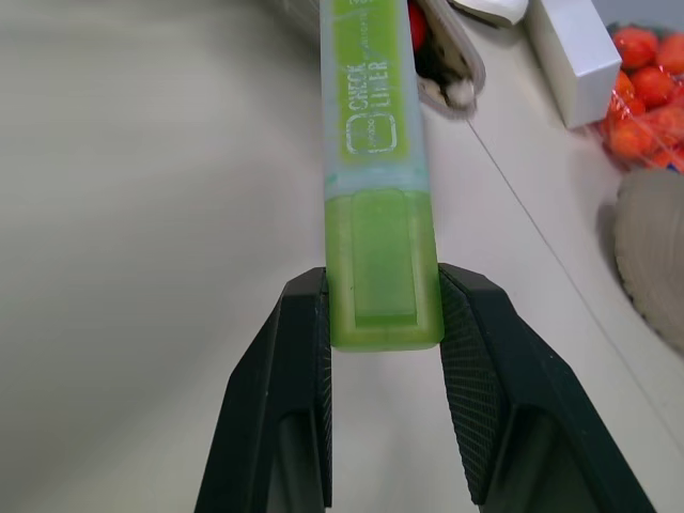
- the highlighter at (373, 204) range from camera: 93 millimeters
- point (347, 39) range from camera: 107 millimeters
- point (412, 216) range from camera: 92 millimeters
